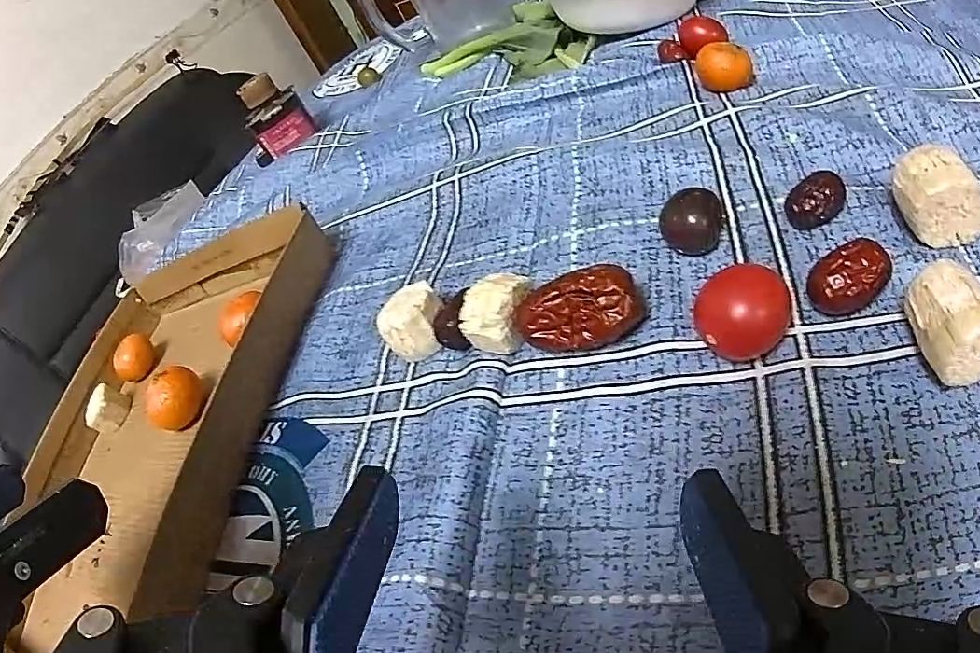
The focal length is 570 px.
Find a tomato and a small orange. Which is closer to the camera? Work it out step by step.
Tomato: pixel (744, 310), depth ≈ 16.4 cm
Small orange: pixel (723, 65), depth ≈ 27.8 cm
Depths: 16.4 < 27.8
Answer: tomato
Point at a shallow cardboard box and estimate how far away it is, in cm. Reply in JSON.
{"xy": [148, 583], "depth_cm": 16.6}
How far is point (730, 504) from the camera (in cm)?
9.6
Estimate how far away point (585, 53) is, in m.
0.383
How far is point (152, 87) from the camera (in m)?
1.178
